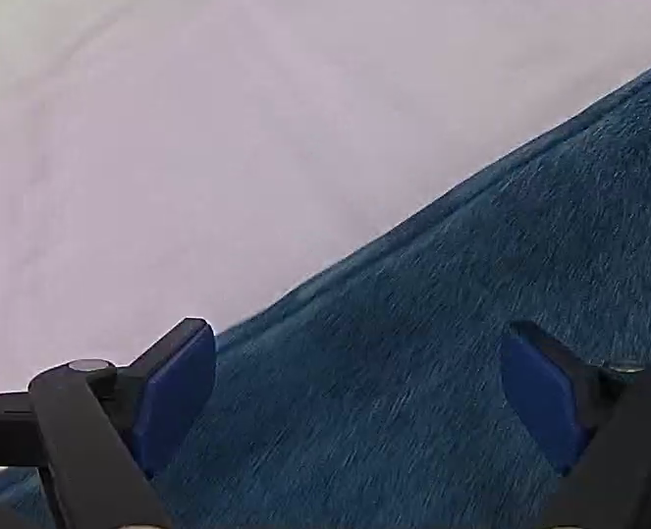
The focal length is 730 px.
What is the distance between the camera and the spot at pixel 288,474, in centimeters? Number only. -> 17.9
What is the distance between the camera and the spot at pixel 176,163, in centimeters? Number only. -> 24.2
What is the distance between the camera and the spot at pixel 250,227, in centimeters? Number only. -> 22.3
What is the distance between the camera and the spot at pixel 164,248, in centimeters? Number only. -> 23.1
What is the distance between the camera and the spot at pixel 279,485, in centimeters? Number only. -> 17.9
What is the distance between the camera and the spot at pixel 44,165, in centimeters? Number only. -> 26.2
